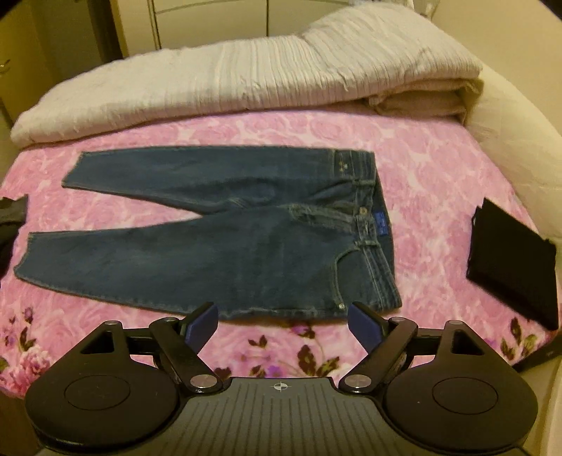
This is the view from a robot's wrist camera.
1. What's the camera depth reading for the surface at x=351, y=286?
42.8 centimetres, roughly.
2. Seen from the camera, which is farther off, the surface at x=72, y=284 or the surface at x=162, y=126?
My answer is the surface at x=162, y=126.
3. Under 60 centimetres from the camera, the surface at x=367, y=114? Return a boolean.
false
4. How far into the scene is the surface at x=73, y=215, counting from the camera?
That's 54.3 centimetres.
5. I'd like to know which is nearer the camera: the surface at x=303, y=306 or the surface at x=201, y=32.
I'd say the surface at x=303, y=306.
